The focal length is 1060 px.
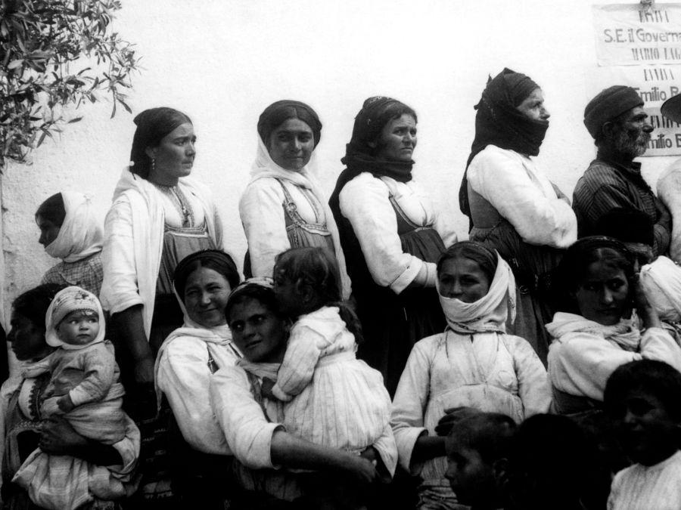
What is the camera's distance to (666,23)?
288 inches

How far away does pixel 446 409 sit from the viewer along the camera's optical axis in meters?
4.53

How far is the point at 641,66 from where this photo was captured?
7224 millimetres

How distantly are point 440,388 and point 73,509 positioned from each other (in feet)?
5.59

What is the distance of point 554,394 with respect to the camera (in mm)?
4562

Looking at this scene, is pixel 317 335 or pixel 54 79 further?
pixel 54 79

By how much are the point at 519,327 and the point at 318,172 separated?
201cm

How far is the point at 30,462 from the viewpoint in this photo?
482 cm

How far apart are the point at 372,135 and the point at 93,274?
1.71m

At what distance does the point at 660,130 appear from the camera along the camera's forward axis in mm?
7134

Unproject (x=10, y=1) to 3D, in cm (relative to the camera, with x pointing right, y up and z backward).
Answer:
(-154, 119, -496)

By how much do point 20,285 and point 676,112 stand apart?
4.13 metres

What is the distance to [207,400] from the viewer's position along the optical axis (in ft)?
15.0

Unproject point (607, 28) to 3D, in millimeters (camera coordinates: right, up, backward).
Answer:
(1848, 1568, -7292)

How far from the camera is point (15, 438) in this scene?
4.98m

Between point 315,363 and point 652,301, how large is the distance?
1.90 metres

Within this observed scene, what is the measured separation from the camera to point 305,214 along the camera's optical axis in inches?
220

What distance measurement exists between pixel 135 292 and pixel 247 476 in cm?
129

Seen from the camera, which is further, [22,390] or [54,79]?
[54,79]

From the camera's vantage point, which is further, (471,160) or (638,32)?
(638,32)

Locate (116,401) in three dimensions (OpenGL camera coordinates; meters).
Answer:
(-1.03, -0.68, -4.89)

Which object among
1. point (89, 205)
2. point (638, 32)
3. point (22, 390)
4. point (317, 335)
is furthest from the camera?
point (638, 32)

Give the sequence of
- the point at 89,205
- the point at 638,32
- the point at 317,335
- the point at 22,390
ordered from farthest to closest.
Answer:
the point at 638,32, the point at 89,205, the point at 22,390, the point at 317,335
